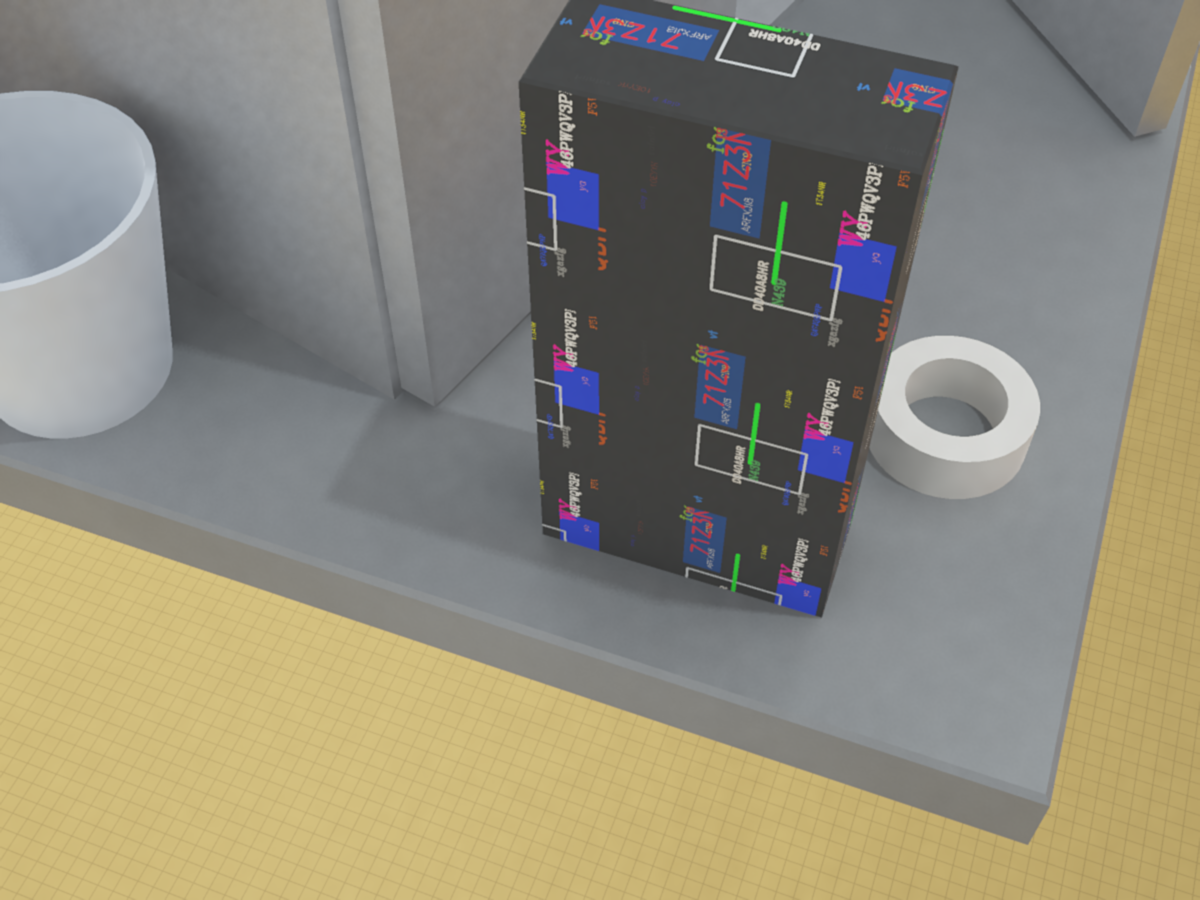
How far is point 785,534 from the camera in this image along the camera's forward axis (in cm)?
40.5

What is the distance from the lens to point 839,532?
0.40 metres

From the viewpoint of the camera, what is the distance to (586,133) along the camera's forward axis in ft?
1.04

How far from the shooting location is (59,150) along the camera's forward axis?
0.47 meters

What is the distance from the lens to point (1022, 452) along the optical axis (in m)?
0.45

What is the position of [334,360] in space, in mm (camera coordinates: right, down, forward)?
(-88, -30, 489)

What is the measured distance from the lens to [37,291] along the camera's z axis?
406 mm

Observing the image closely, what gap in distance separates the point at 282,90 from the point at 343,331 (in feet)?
0.31

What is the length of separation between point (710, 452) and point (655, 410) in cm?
1.9

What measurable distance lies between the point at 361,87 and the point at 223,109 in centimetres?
6.2

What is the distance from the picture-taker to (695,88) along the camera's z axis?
0.31 m

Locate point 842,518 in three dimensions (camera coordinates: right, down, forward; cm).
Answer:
(6.4, 1.8, 39.0)

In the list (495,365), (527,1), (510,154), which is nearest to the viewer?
(527,1)

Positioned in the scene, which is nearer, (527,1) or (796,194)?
(796,194)

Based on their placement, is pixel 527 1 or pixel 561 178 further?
pixel 527 1

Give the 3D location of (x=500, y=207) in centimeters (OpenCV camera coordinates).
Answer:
(-3.1, -7.4, 45.1)

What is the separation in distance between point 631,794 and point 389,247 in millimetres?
985

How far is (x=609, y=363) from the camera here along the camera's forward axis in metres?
0.38

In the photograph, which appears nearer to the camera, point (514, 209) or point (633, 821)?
point (514, 209)

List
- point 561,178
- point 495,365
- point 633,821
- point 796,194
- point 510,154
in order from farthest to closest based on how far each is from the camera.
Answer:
1. point 633,821
2. point 495,365
3. point 510,154
4. point 561,178
5. point 796,194

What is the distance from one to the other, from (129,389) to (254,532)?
0.06 meters

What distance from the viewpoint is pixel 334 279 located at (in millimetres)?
452

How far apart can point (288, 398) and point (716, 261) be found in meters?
0.20
